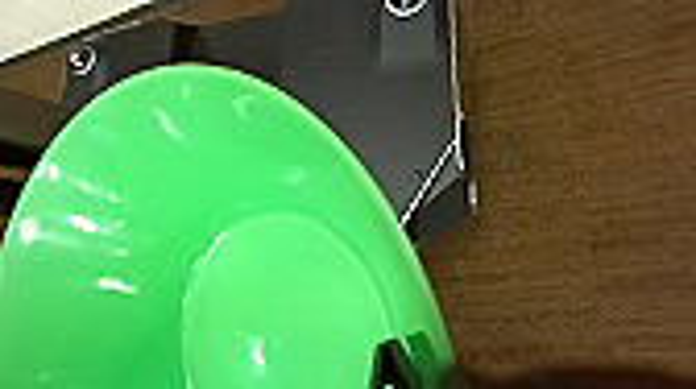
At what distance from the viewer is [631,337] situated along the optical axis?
591 mm

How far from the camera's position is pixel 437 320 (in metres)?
0.118

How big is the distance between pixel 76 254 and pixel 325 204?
0.122 m

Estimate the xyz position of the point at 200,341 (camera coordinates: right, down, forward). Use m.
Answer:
(-0.072, 0.073, 0.185)

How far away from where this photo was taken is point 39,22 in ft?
3.305

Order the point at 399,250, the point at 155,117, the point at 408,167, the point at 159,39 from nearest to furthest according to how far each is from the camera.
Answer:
1. the point at 399,250
2. the point at 155,117
3. the point at 408,167
4. the point at 159,39

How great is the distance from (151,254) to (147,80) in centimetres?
8.4

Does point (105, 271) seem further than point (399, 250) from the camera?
Yes

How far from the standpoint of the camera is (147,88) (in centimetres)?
15.5

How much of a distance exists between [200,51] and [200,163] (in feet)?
1.789

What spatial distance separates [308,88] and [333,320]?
1.265 feet

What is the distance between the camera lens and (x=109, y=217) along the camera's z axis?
0.179 m

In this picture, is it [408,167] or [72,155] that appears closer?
[72,155]

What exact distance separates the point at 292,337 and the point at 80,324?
10.0 centimetres

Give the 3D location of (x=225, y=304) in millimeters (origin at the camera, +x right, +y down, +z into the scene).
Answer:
(-59, 54, 183)

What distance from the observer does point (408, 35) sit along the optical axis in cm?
47.3

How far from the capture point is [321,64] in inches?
19.58

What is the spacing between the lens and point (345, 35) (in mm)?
496

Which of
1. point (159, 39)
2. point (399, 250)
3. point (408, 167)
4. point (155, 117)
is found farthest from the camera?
point (159, 39)

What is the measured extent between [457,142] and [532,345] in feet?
1.305

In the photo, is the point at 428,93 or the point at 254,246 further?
the point at 428,93

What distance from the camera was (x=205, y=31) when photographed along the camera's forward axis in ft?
2.111

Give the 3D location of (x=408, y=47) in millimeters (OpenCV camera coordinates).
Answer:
(77, -185, 470)
